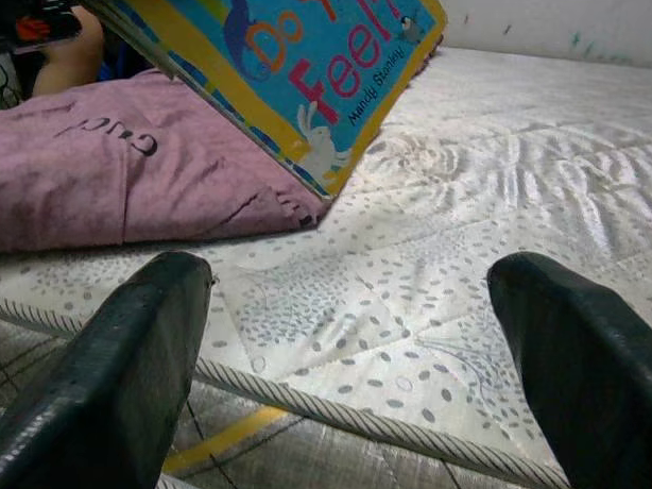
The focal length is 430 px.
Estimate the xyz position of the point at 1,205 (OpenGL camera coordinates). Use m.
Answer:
(-0.222, 0.027, -0.294)

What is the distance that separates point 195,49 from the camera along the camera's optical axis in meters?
0.222

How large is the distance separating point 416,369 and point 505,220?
22.3 cm

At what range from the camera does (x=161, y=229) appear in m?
0.332

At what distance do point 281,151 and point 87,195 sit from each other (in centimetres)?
16.0

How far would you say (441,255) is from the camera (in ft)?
1.162

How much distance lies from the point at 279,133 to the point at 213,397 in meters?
0.152

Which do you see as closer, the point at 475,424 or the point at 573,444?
the point at 573,444

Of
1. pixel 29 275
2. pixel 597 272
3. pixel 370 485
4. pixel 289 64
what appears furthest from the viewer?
pixel 597 272

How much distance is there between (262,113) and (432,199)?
248mm

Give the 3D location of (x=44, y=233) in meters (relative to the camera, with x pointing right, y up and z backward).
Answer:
(-0.203, 0.008, -0.309)

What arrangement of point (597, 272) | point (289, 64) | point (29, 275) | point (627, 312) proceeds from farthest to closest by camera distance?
point (597, 272) > point (29, 275) > point (289, 64) > point (627, 312)

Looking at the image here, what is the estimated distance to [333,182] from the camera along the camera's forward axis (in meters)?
0.283

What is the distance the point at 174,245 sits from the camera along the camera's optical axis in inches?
13.61

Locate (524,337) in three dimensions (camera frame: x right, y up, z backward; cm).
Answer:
(4.0, -1.9, -8.8)

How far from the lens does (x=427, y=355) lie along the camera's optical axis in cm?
26.1

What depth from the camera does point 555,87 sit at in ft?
3.010

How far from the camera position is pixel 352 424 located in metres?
0.219

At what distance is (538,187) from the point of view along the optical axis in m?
0.485

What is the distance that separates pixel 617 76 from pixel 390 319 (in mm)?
1118

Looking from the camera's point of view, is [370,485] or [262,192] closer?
[370,485]

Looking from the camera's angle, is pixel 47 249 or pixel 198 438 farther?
pixel 47 249

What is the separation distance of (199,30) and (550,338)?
21.7cm
